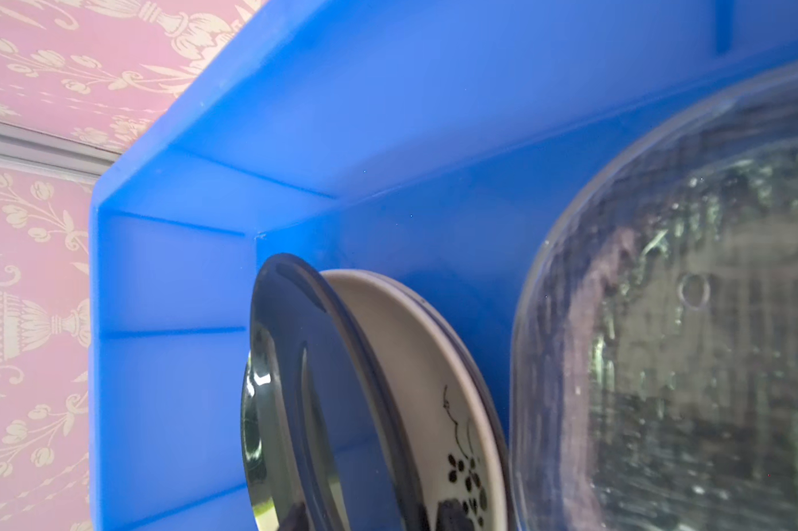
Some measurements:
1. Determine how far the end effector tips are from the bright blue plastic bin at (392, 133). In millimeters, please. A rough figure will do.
114 millimetres
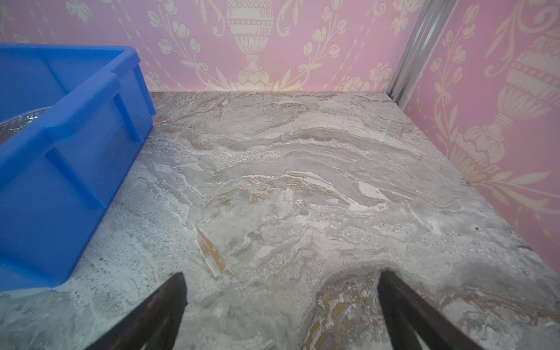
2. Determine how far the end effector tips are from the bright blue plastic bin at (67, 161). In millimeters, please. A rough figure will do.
181 millimetres
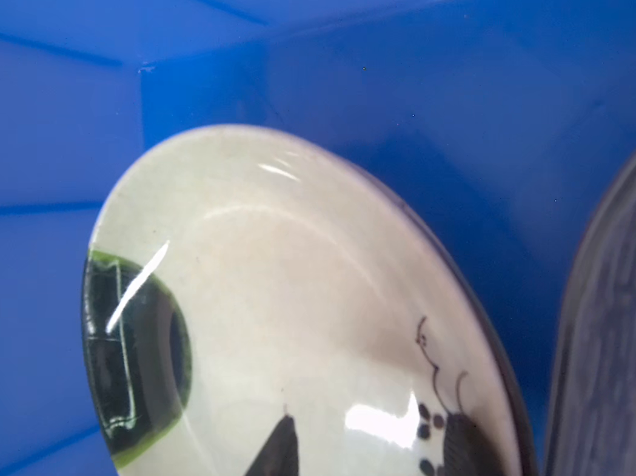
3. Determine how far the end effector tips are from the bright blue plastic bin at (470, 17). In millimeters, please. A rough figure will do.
104 millimetres
